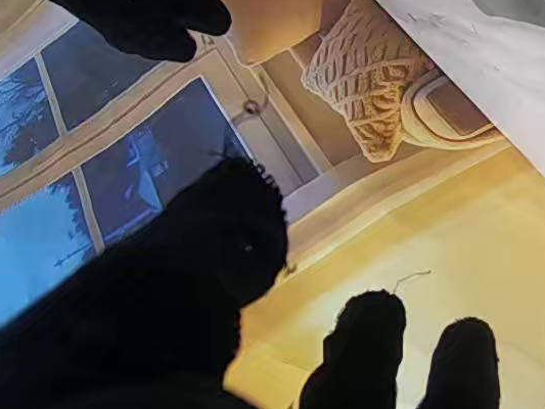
At what distance from the camera does the point at column 218, row 39 appear? I need it in meters. Answer in a sentence.
Along the camera's viewing axis, the point at column 218, row 39 is 0.854 meters out.
What's the depth to the point at column 446, row 182? I need it in meters. Answer in a sentence.
In camera coordinates, the point at column 446, row 182 has a depth of 0.613 meters.
Distance, the point at column 218, row 39 to the point at column 471, row 139? I need it in meters. Answer in a sentence.
The direct distance between the point at column 218, row 39 and the point at column 471, row 139 works out to 0.412 meters.
Depth comparison between the point at column 157, row 36 and the point at column 40, row 220: which is farther? Answer in a sentence.
For the point at column 157, row 36 versus the point at column 40, row 220, the deeper object is the point at column 40, row 220.
